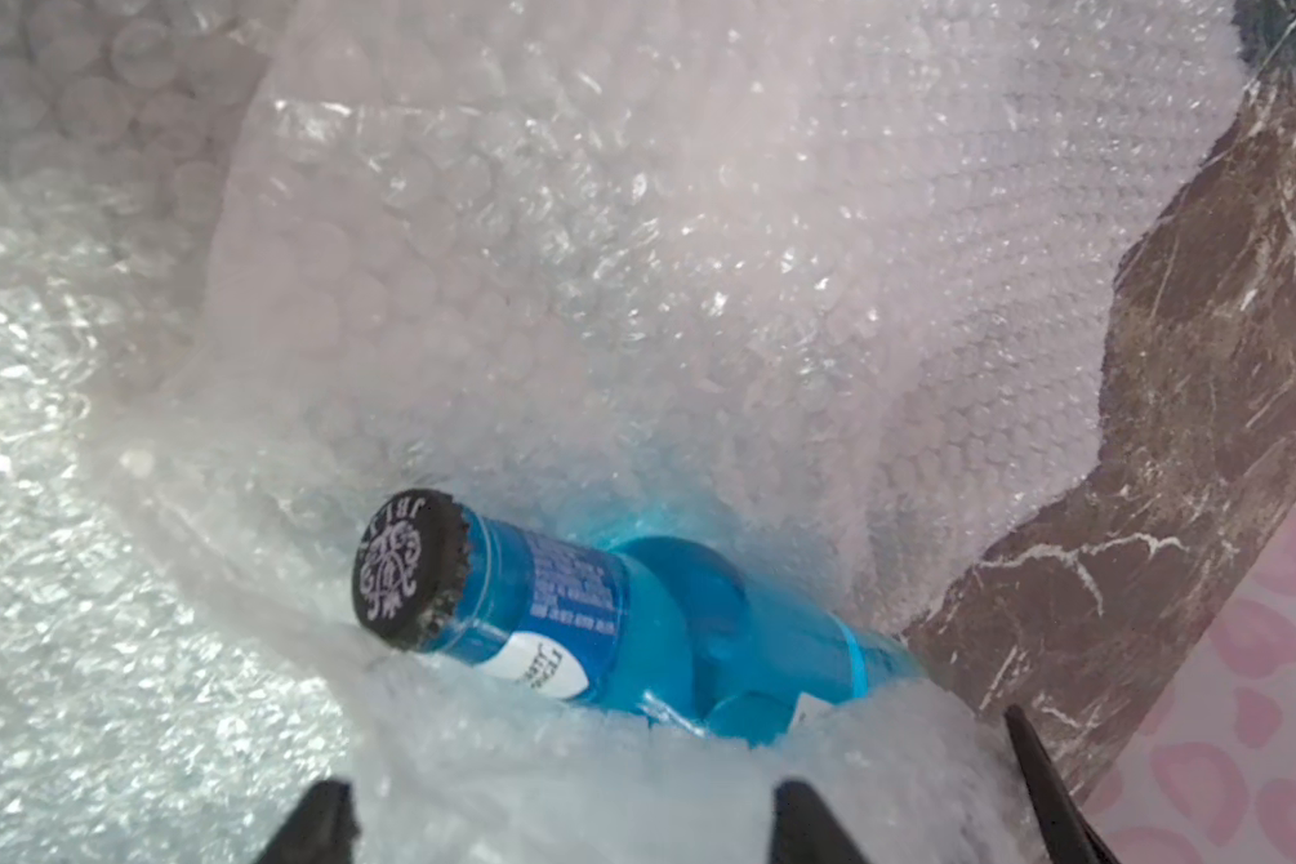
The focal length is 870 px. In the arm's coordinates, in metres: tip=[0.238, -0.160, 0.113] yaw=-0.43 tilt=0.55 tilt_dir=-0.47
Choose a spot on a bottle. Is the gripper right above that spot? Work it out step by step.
Bottle: pixel (592, 623)
Spot straight below the gripper: (292, 394)
Error right in the picture: about 0.044 m
Error up in the picture: about -0.045 m
Picture right, in the arm's axes = (cos(yaw), sin(yaw)) = (cos(-0.43), sin(-0.43)) = (0.909, -0.417)
Picture up, in the arm's axes = (-sin(yaw), cos(yaw)) = (0.417, 0.909)
Move = error right * picture right + error up * picture up = 0.044 * (0.909, -0.417) + (-0.045) * (0.417, 0.909) = (0.021, -0.059) m
Goal = tip + move = (0.238, -0.160) + (0.021, -0.059) = (0.259, -0.219) m
Length of the move = sqrt(0.021^2 + (-0.059)^2) = 0.063 m
Lined up (within 0.02 m)? 0.063 >= 0.02, so no
